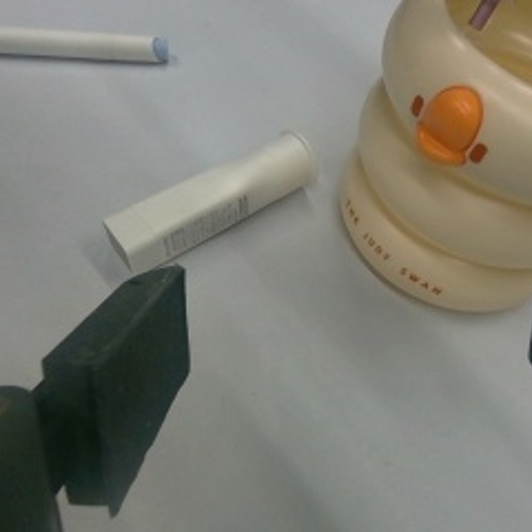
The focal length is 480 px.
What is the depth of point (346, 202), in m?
0.198
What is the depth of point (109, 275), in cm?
18.3
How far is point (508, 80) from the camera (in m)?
0.125
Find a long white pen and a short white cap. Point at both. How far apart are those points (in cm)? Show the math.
Long white pen: at (3, 41), depth ≈ 23.4 cm
Short white cap: at (209, 207), depth ≈ 18.3 cm
Offset in the image plane ≈ 14.3 cm
Depth offset = 23.4 - 18.3 = 5.1 cm
Distance = sqrt(offset in the image plane^2 + depth offset^2) = sqrt(14.3^2 + 5.1^2) = 15.2 cm
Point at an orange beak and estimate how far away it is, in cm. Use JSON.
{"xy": [451, 120], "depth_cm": 12.9}
